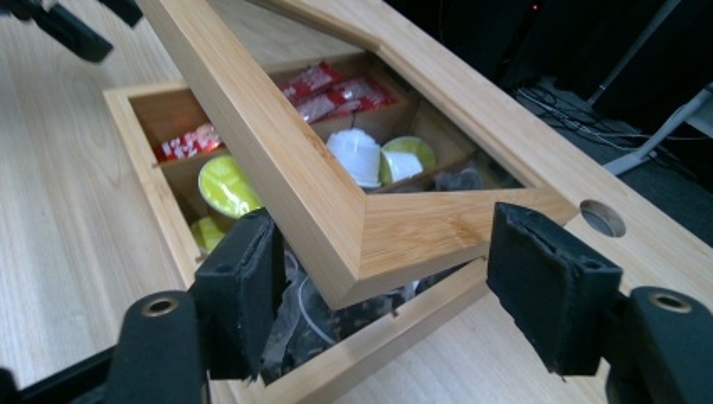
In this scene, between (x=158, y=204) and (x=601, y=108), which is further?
(x=601, y=108)

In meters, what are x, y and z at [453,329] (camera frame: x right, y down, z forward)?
(0.070, 0.091, 0.261)

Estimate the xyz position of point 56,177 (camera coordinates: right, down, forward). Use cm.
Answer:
(-22.6, -1.8, 27.3)

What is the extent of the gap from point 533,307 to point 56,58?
46.8 cm

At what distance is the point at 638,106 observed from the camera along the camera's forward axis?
1.777m

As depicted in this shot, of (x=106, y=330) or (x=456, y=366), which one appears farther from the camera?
(x=456, y=366)

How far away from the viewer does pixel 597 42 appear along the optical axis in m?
1.787

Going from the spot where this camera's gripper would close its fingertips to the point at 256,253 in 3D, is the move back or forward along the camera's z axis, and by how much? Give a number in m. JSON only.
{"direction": "back", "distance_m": 0.038}

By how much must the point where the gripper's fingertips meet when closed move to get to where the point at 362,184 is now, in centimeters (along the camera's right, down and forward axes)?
(-0.4, -1.9, 14.2)

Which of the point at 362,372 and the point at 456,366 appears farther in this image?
the point at 456,366

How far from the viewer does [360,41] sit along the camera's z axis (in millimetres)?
323

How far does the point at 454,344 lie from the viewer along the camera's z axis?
0.833 feet

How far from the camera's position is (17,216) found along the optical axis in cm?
24.7

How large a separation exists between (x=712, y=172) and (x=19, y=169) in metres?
2.316

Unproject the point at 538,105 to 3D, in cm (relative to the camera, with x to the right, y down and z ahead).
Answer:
(91.9, -48.5, 182.7)

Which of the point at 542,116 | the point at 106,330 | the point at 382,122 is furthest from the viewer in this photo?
the point at 542,116

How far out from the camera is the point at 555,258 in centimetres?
7.0

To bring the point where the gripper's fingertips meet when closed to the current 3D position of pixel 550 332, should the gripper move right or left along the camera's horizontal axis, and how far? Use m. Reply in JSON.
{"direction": "right", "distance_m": 0.029}

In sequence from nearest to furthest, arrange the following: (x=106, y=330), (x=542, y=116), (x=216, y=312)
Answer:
(x=216, y=312) < (x=106, y=330) < (x=542, y=116)

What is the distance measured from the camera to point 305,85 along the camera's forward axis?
27.4 cm

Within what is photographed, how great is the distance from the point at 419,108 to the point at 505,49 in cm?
145.2

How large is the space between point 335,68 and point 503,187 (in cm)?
16.9

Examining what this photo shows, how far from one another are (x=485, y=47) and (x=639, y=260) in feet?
4.696

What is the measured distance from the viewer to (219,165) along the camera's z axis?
21.8cm

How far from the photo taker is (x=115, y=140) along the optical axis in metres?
0.308

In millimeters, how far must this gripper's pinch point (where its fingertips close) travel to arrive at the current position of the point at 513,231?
39

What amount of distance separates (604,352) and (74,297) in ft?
0.881
